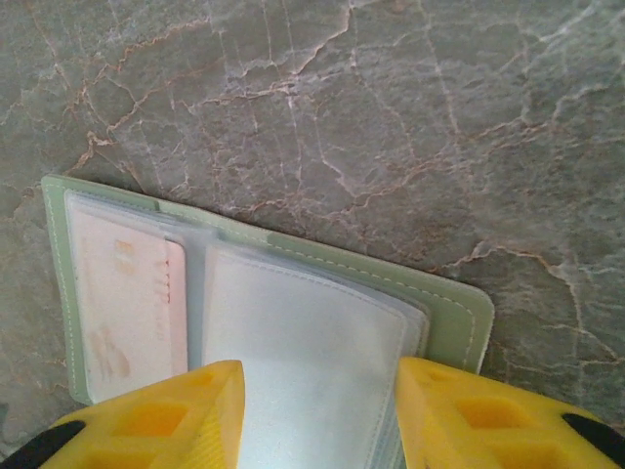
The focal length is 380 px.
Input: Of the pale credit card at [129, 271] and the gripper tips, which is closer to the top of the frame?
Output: the pale credit card at [129, 271]
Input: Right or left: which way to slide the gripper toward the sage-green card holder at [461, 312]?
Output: right
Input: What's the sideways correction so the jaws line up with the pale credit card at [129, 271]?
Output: left: 6.3 centimeters
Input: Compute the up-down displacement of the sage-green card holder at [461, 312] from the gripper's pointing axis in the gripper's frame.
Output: up: 1.9 centimeters
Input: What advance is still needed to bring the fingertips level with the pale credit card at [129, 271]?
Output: about 4.0 centimeters
